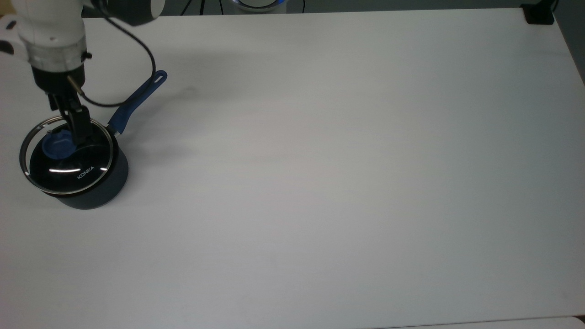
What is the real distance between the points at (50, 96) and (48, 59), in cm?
17.8
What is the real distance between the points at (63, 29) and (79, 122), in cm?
16.5
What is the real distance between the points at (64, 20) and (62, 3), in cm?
2.6
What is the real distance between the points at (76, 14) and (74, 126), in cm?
19.5
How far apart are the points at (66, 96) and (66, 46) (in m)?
0.104
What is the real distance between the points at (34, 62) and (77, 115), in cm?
10.0
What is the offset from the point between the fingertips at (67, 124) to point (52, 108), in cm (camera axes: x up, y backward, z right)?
3.2, -0.3, -3.0
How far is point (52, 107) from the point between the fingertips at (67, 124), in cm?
4.4
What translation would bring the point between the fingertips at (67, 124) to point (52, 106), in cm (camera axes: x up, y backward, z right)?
3.5, -0.1, -2.9
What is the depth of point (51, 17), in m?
0.537
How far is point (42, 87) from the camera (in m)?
0.640
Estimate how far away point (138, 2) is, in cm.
58.8
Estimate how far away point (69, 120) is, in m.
0.692
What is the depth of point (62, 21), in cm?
55.1
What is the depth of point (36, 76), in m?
0.629
